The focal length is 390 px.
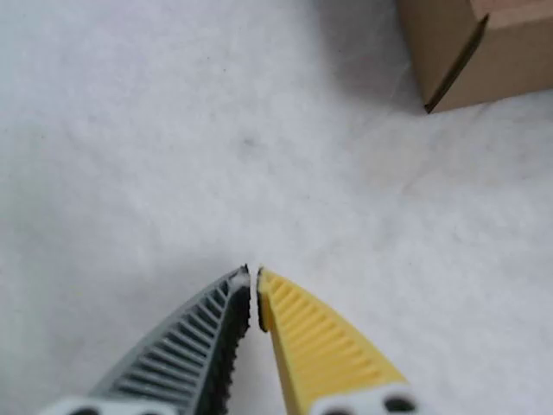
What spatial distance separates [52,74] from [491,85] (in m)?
0.195

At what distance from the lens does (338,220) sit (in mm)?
165

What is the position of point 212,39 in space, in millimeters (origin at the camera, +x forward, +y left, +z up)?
(185, 30, 80)

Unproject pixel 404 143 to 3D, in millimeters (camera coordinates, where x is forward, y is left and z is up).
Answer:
(168, -55, 28)

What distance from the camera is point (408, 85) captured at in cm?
17.1

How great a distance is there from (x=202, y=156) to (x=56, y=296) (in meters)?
0.088

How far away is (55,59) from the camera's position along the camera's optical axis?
0.190 metres

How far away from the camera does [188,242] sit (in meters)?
0.169

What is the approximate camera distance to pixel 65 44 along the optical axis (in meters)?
0.191

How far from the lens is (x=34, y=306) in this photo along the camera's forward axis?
170 mm

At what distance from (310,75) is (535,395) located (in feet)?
0.516

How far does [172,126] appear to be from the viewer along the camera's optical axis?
0.586ft

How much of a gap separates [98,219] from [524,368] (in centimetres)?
18.4

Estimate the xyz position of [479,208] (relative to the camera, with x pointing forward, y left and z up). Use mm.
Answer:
(160, -83, 0)

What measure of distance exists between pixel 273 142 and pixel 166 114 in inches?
2.04

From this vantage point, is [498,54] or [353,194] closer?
[498,54]

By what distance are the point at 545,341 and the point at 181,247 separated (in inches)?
5.88

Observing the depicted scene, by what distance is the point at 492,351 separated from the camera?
0.149 meters

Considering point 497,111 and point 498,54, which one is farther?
point 497,111

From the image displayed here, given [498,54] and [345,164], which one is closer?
[498,54]

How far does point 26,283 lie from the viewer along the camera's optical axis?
0.172 metres
